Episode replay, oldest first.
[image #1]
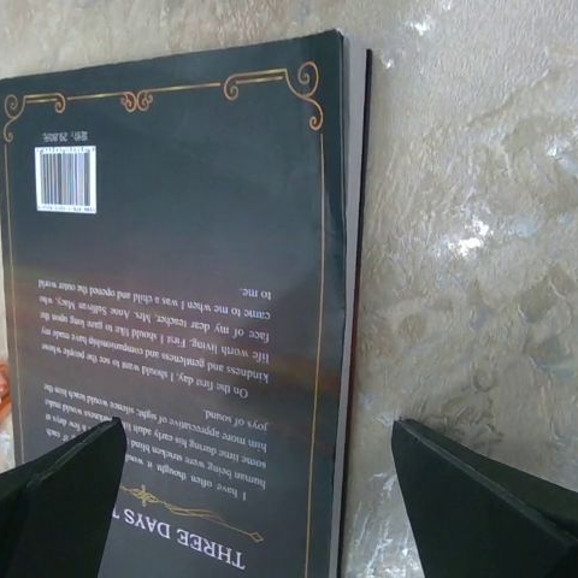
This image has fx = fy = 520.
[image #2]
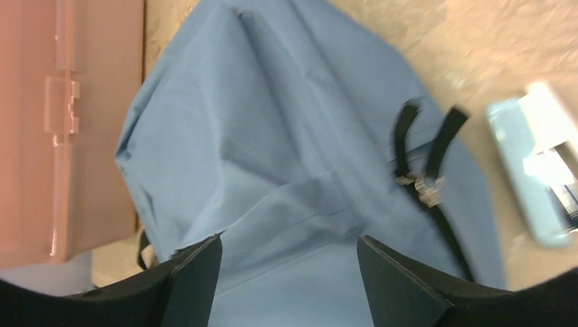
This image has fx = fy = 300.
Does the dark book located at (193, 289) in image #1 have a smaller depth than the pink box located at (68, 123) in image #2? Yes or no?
Yes.
